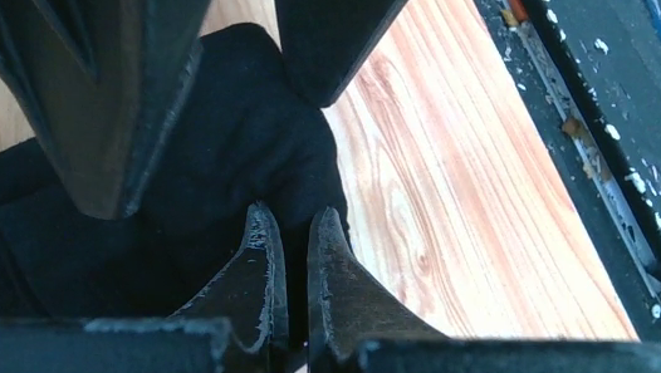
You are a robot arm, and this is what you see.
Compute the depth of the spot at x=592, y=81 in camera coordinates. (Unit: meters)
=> 0.246 m
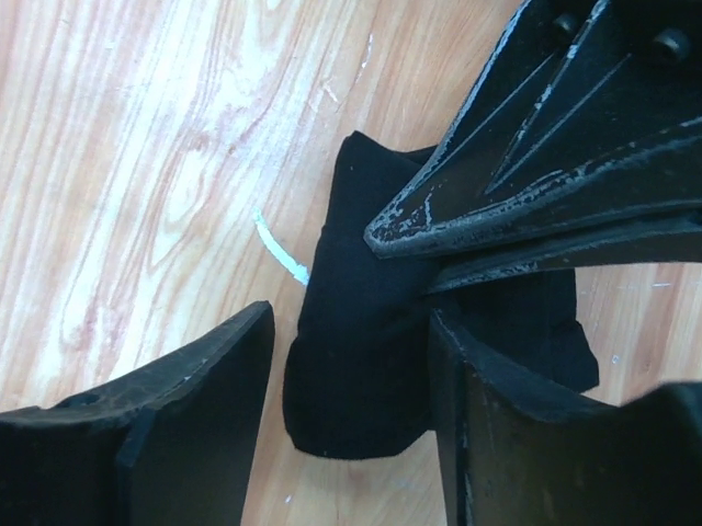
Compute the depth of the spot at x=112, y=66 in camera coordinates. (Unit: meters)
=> 0.153 m
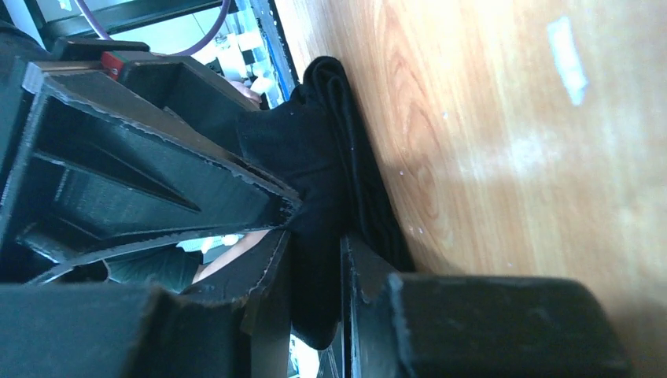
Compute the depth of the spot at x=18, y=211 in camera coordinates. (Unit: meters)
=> 0.108 m
